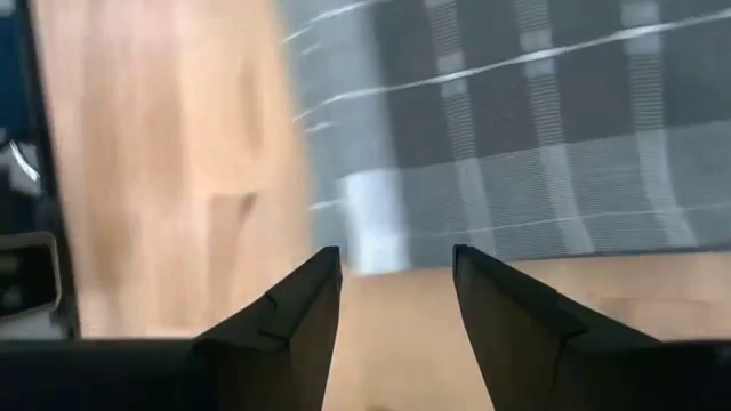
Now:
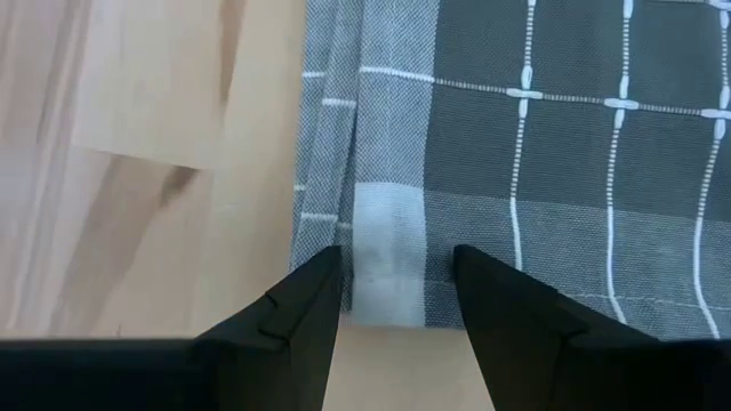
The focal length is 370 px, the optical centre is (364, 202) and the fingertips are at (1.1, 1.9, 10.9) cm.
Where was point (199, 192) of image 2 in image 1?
[259, 208]
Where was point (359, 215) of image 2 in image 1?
[349, 201]
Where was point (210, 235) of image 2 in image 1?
[271, 237]
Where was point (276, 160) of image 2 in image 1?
[297, 175]
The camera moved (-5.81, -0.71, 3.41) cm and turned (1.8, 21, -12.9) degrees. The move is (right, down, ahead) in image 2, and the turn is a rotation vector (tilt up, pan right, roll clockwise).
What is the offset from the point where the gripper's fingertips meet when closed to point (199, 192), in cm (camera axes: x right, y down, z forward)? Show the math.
In image 1: (259, 208)
Lens distortion: small
With the camera's turn undone = (259, 208) rotated by (-1.8, -21, 12.9) degrees = (88, 176)
Parallax in x = 88 − 199 = -111 px
Pixels from centre = 88 − 364 = -276 px
Depth = (focal length × move right − pixels from centre × move ahead) / parallax = (370 × (-5.81) − (-276) × 3.41) / (-111) = (-2149.7 − (-941.16)) / (-111) = -1208.54 / (-111) = 10.9 cm
Right of the camera = (x − centre x) × depth / focal length = (199 − 364) × 10.9 / 370 = -4.9 cm
Down from the camera = (y − centre y) × depth / focal length = (192 − 202) × 10.9 / 370 = -0.3 cm
Offset = (right, down, depth) − fingertips = (-4.9, -0.3, 10.9) − (1.1, 1.9, 10.9) = (-6.0, -2.2, 0.0) cm
Between the fingers? no
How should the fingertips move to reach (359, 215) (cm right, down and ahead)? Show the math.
In image 1: (349, 201)
Lens distortion: small
With the camera's turn undone = (349, 201) rotated by (-1.8, -21, 12.9) degrees = (205, 193)
Parallax in x = 205 − 359 = -154 px
Pixels from centre = 205 − 364 = -159 px
Depth = (focal length × move right − pixels from centre × move ahead) / parallax = (370 × (-5.81) − (-159) × 3.41) / (-154) = (-2149.7 − (-542.19)) / (-154) = -1607.51 / (-154) = 10.4 cm
Right of the camera = (x − centre x) × depth / focal length = (359 − 364) × 10.4 / 370 = -0.1 cm
Down from the camera = (y − centre y) × depth / focal length = (215 − 202) × 10.4 / 370 = 0.4 cm
Offset = (right, down, depth) − fingertips = (-0.1, 0.4, 10.4) − (1.1, 1.9, 10.9) = (-1.2, -1.5, -0.5) cm
Between the fingers? maybe
